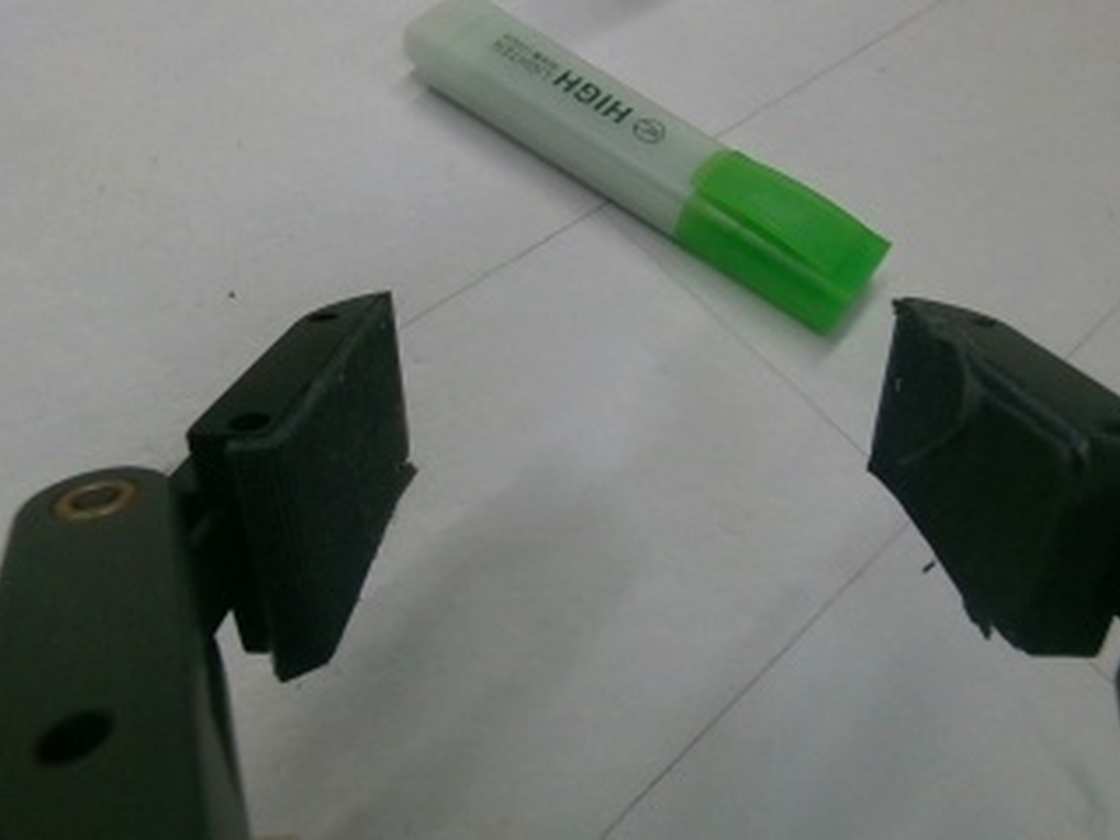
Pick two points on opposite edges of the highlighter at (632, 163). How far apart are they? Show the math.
Actual size ≈ 2.3 cm
Edges: (611, 197), (668, 109)
Size in pixels = √((668 − 611)² + (197 − 109)²) = 105 px
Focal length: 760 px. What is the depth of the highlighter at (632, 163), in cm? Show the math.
Distance = focal length × actual size / size in pixels = 760 × 2.3 / 105 = 16.6 cm
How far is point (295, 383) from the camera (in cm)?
8.3
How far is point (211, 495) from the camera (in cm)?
7.6
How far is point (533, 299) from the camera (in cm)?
15.7
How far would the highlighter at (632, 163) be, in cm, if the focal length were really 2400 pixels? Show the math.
Distance = focal length × actual size / size in pixels = 2400 × 2.3 / 105 = 52.6 cm
